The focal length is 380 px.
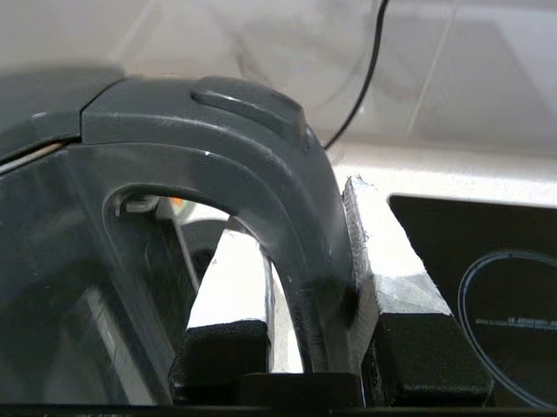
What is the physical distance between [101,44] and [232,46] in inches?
6.55

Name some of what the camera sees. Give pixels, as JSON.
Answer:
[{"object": "electric kettle", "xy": [17, 278]}]

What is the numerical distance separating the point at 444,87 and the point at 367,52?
0.112m

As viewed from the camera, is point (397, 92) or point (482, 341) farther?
point (397, 92)

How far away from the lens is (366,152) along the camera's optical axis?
563 mm

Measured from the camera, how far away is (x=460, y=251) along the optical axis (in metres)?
0.479

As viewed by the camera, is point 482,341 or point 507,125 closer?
point 482,341

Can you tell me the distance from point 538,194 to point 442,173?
13.8cm

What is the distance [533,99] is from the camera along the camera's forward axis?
487mm

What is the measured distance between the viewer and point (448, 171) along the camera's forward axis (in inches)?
22.06

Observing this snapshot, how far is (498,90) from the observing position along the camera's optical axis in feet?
1.578

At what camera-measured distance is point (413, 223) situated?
1.661 feet

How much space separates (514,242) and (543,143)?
0.158 meters

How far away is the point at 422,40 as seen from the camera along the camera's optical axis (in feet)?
1.449

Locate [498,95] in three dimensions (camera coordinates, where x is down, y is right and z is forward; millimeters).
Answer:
(-145, 280, 486)

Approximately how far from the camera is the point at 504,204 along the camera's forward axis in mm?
532

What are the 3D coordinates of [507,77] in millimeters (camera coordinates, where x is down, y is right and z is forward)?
(-161, 281, 467)

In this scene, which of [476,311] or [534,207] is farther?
[534,207]
